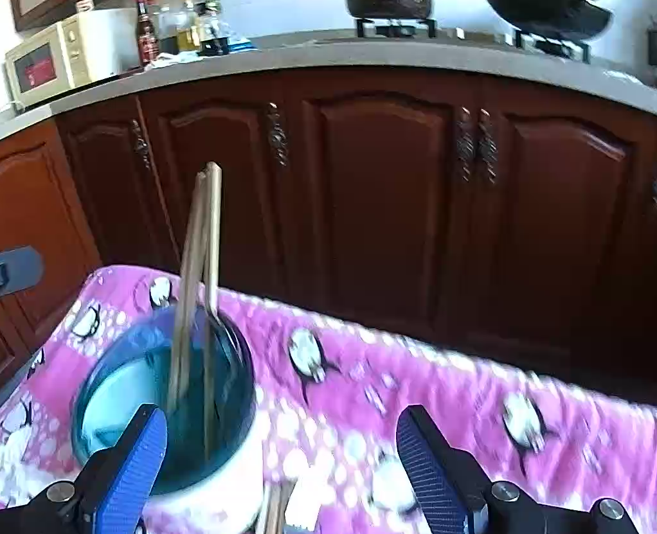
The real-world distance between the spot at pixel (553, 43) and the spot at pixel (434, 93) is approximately 431 mm.
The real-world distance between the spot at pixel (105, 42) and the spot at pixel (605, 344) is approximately 1807 mm.
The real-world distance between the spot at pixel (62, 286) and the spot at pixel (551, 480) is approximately 1396 mm.
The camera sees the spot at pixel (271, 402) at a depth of 329 mm.
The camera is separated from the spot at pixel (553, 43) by 753 mm.
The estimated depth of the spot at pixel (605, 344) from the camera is 824 mm.
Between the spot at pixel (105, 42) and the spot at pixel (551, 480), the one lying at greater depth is the spot at pixel (105, 42).
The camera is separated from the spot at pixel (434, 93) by 695 mm.
